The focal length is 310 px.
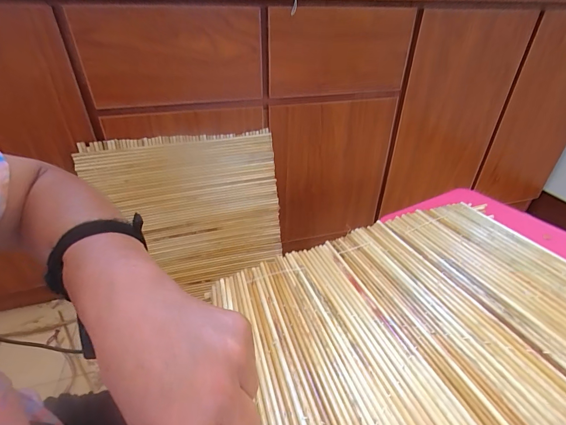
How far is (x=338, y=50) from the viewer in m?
0.742

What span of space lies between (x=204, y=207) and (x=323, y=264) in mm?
438

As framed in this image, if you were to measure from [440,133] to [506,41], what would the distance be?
1.029 feet

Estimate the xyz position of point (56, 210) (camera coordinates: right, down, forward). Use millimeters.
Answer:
(-189, -2, 261)

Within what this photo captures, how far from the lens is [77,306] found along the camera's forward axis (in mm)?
201

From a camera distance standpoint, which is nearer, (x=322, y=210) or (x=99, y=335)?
(x=99, y=335)

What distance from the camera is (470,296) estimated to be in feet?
1.172

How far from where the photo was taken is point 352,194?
104.1 cm

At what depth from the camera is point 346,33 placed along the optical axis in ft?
2.323

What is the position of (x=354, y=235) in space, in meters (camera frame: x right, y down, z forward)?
(0.117, 0.037, 0.506)

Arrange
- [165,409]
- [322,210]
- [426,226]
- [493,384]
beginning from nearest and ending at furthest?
[165,409] → [493,384] → [426,226] → [322,210]

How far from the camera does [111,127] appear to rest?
68.6cm

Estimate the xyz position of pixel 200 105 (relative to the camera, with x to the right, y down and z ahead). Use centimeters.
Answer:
(-19.3, -25.0, 72.6)

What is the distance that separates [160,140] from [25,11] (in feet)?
1.020

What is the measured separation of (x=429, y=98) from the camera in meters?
1.055

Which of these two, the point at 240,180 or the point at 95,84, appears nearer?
the point at 95,84

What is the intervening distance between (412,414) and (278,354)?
0.438 feet

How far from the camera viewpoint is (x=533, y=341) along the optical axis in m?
0.298

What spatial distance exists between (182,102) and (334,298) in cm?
56.4

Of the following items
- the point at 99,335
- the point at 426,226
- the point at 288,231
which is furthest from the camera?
the point at 288,231

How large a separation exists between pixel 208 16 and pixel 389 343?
0.645 metres

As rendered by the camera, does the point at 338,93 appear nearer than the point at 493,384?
No

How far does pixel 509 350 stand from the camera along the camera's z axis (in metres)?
0.295
